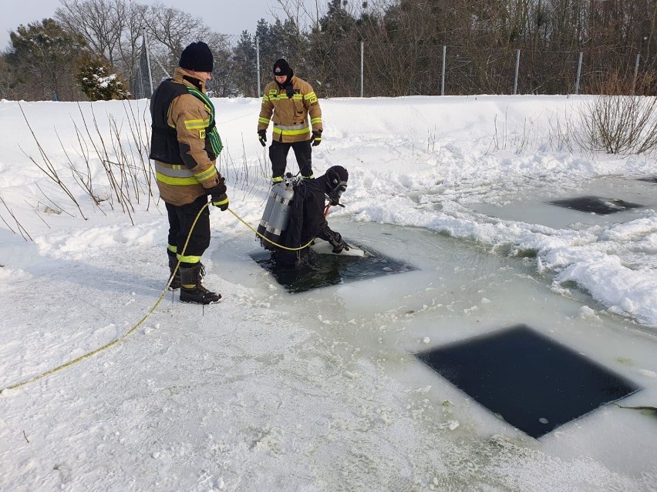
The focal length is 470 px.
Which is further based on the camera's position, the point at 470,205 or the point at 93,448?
the point at 470,205

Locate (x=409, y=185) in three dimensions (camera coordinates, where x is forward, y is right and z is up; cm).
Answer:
(721, 123, 92)

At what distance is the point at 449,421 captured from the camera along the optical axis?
7.59 feet

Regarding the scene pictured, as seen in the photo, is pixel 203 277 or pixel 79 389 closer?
pixel 79 389

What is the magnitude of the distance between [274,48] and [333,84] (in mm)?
14061

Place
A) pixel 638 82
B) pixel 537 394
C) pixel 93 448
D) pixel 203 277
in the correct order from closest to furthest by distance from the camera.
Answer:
1. pixel 93 448
2. pixel 537 394
3. pixel 203 277
4. pixel 638 82

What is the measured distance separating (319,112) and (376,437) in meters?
4.34

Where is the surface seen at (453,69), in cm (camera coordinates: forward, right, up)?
(1695, 446, 633)

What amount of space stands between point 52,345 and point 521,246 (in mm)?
3974

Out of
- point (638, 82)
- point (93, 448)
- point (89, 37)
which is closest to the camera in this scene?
point (93, 448)

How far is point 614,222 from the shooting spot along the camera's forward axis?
5453 millimetres

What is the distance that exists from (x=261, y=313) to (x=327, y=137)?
6853 mm

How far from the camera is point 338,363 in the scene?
9.20 feet

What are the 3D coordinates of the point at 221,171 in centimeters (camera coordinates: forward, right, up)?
(744, -168, 118)

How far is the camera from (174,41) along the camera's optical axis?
1251 inches

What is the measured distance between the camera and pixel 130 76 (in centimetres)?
3092

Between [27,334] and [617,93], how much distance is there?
10.4 metres

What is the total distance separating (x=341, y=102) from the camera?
1127cm

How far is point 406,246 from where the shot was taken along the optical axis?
478 cm

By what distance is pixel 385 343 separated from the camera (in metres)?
3.01

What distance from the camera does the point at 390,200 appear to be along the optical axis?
6305 mm

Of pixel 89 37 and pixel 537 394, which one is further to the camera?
pixel 89 37

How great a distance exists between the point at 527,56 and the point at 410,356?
17808 millimetres
